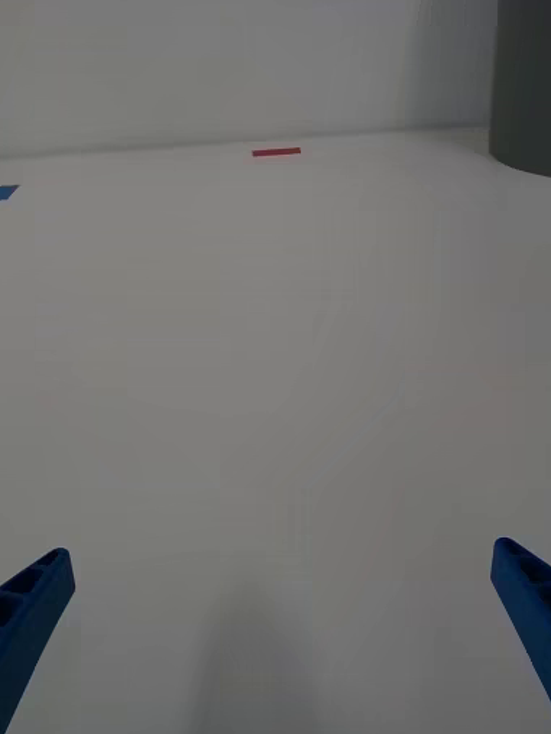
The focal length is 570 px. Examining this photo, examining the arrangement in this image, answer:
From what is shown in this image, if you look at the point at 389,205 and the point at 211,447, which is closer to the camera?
the point at 211,447

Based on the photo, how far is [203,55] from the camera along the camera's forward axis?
53.2 cm

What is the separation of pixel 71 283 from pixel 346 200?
21.4cm

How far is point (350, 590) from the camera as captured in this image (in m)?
0.183

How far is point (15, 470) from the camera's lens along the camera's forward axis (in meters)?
0.238

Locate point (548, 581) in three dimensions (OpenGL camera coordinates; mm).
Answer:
(54, -42, -108)

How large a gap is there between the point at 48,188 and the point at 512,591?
0.511 metres

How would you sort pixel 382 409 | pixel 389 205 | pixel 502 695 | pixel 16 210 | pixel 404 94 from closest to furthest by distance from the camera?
pixel 502 695, pixel 382 409, pixel 389 205, pixel 16 210, pixel 404 94

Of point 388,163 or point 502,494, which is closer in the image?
point 502,494

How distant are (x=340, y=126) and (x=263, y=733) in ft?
1.779

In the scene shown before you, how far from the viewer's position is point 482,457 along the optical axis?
8.86 inches

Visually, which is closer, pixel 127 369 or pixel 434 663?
pixel 434 663

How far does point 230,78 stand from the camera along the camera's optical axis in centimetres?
54.3

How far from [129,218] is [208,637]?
34.6cm

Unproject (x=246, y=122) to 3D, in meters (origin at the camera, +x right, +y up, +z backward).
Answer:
(-0.028, 0.238, -0.567)

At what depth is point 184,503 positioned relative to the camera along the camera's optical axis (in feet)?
0.713

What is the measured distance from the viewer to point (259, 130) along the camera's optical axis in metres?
0.571

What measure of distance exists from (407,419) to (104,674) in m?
0.151

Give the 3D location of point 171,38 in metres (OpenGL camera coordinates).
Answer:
(-0.093, 0.293, -0.523)

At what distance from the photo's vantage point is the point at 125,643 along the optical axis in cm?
17.4

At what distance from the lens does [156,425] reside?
0.834 ft

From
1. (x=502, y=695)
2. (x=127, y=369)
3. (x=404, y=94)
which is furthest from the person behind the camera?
(x=404, y=94)

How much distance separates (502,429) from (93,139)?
1.648 feet
